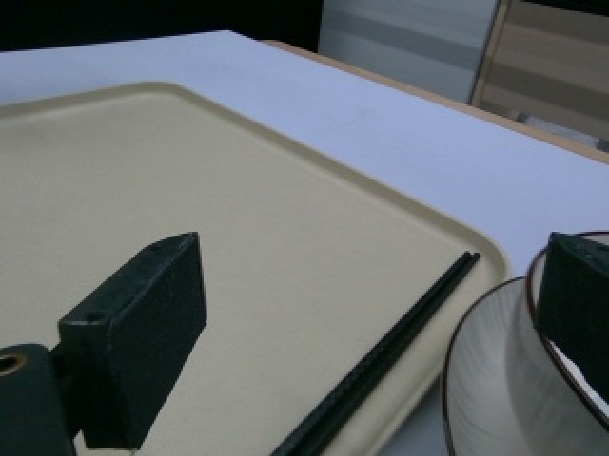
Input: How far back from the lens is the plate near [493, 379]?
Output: 15.7 centimetres
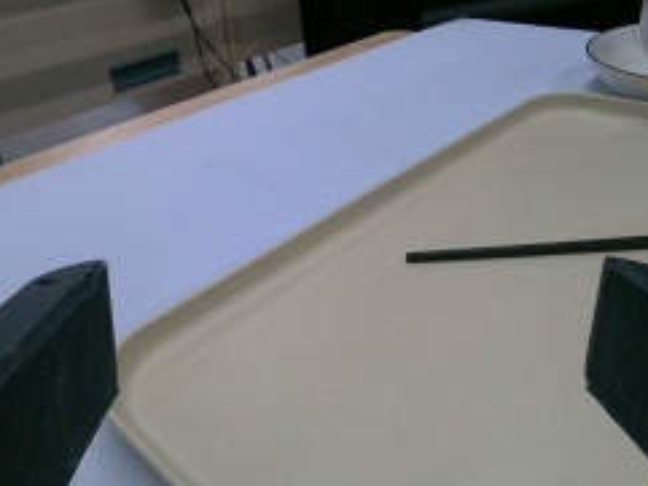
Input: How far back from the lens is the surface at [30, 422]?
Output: 6.8 centimetres
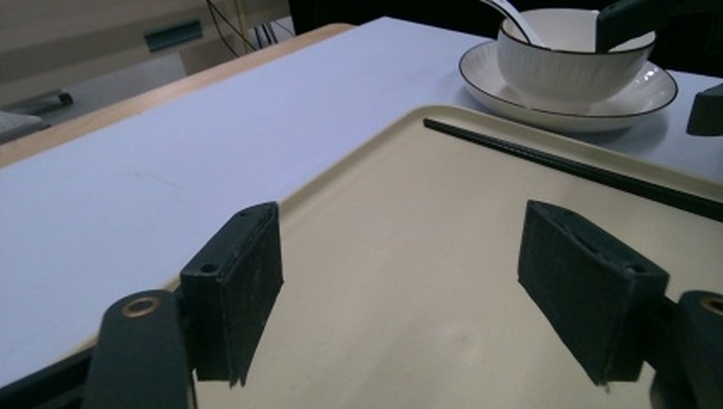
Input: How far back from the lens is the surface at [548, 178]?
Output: 26.0 centimetres
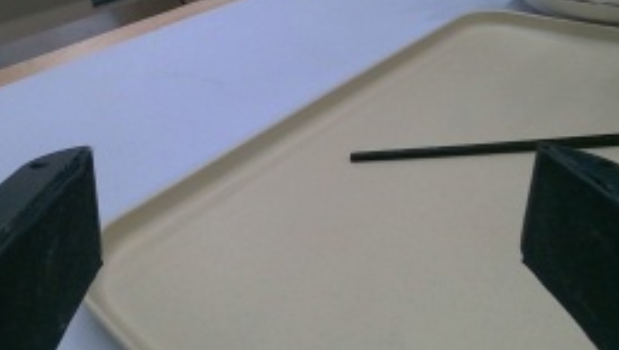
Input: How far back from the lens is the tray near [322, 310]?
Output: 19.9 centimetres
